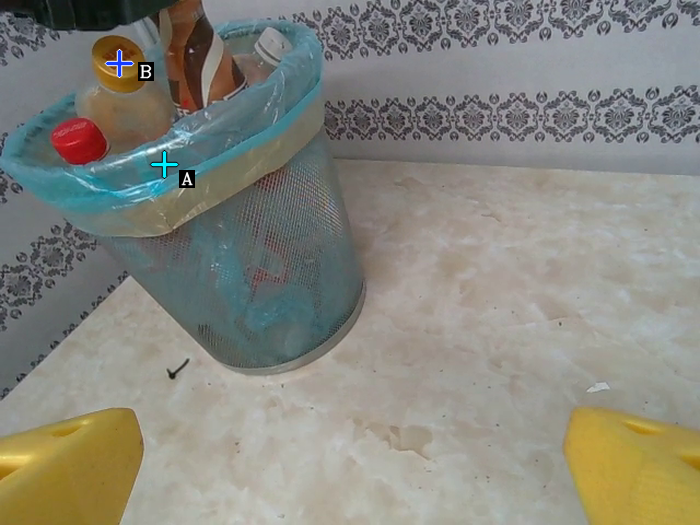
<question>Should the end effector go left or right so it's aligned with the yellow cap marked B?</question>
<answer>left</answer>
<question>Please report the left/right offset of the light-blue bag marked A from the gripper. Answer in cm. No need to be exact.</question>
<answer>12 centimeters to the left</answer>
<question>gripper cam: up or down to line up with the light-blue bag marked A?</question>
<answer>up</answer>
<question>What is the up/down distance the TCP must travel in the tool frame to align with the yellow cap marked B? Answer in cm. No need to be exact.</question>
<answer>7 centimeters up</answer>
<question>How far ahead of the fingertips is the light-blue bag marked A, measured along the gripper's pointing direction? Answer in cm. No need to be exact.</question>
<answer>20 centimeters</answer>
